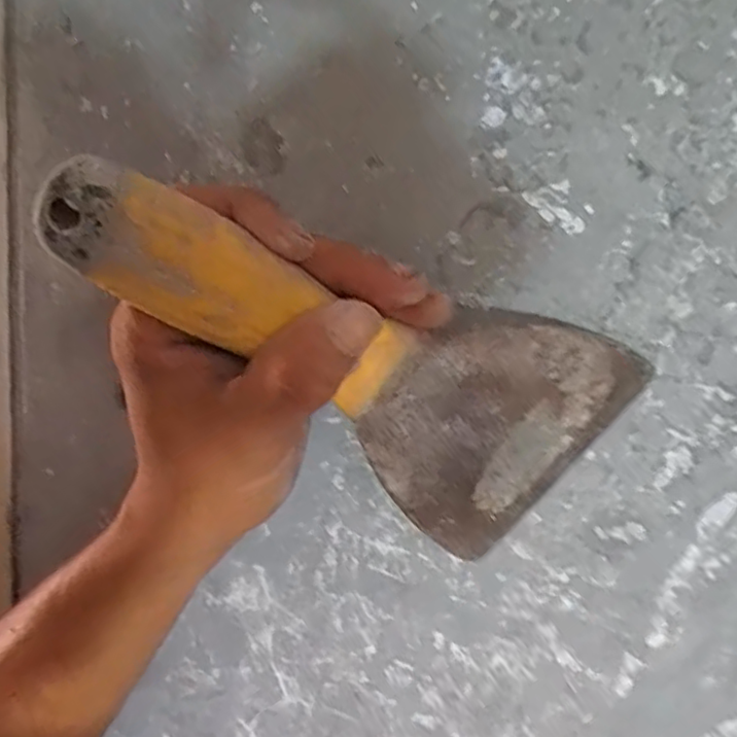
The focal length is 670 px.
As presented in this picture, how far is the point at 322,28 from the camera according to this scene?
0.229 meters

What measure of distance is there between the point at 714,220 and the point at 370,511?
0.154m

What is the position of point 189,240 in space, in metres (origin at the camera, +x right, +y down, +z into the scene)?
(-0.045, -0.032, 0.169)

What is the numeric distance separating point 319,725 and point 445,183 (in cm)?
22.9

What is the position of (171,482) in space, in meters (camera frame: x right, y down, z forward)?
(-0.060, 0.035, 0.204)

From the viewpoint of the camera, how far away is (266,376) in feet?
0.582

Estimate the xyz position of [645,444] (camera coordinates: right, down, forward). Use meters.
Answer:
(0.092, 0.025, 0.221)

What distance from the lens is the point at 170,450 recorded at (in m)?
0.198

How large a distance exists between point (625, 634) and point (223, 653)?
168 mm

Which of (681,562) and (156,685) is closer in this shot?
(681,562)

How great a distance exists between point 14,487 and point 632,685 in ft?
0.900

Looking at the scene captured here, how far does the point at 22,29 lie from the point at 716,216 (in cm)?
26.2

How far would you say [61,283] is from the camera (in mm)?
281

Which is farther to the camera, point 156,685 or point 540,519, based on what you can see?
point 156,685

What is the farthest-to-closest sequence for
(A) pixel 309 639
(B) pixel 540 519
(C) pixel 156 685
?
(C) pixel 156 685, (A) pixel 309 639, (B) pixel 540 519

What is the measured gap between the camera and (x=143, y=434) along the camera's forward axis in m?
0.201

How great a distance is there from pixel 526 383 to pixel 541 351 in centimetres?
1.2

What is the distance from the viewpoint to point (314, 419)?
25.5 cm

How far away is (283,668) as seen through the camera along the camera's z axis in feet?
0.946

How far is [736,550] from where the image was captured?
220mm

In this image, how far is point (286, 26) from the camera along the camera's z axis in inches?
9.14

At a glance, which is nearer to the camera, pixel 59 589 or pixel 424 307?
pixel 424 307

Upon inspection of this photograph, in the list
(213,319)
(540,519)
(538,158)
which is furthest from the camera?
(540,519)
